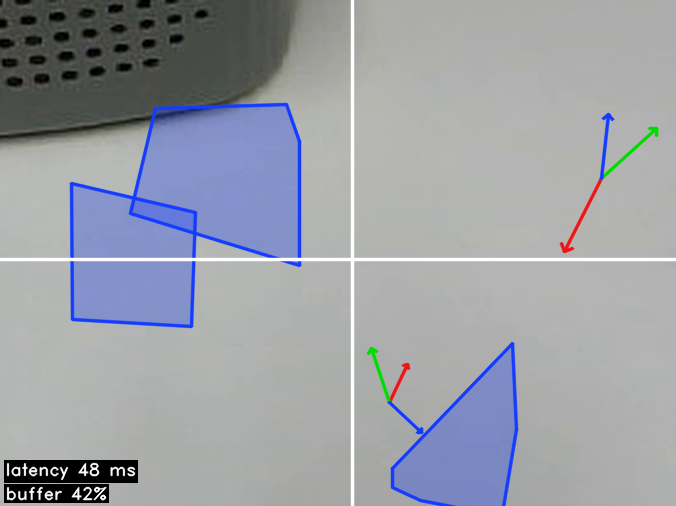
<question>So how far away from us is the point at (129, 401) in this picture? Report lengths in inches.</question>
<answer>16.0 inches</answer>
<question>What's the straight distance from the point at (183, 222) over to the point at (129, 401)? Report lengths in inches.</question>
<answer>3.0 inches</answer>
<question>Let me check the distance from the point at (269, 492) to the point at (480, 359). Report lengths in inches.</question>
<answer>3.4 inches</answer>
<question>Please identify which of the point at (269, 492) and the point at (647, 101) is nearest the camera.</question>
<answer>The point at (269, 492)</answer>
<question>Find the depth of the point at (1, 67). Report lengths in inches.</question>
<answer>17.2 inches</answer>
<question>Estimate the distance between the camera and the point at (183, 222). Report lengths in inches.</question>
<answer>17.8 inches</answer>
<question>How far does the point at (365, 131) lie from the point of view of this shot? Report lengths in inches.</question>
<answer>19.0 inches</answer>
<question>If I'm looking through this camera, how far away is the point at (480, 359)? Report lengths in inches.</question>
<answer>16.6 inches</answer>
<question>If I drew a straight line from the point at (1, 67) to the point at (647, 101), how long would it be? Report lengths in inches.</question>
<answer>10.0 inches</answer>
